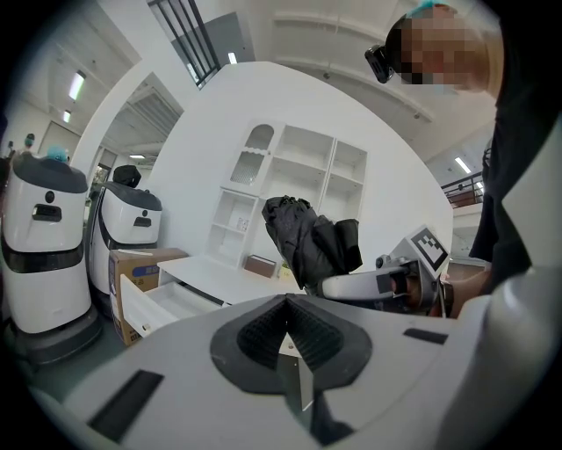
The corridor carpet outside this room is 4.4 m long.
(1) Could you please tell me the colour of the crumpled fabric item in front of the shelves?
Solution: It's black.
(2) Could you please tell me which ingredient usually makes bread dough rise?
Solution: Usually yeast.
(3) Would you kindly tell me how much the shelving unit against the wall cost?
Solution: I'm sorry, but the photo can't tell me what the shelving unit cost.
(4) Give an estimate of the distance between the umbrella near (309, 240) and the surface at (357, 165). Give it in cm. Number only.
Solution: 119.8
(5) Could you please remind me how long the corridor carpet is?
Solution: It's 4.4 m long.
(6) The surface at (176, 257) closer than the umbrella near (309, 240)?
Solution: No
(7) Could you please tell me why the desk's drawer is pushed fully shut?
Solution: It's actually pulled open.
